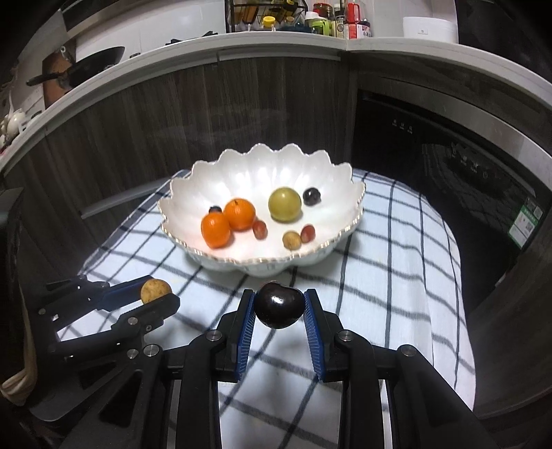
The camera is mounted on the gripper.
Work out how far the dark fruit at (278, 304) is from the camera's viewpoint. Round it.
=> 11 cm or so.
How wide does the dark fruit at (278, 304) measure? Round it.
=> Somewhere near 3 cm.
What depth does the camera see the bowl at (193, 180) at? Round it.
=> Roughly 33 cm from the viewpoint.
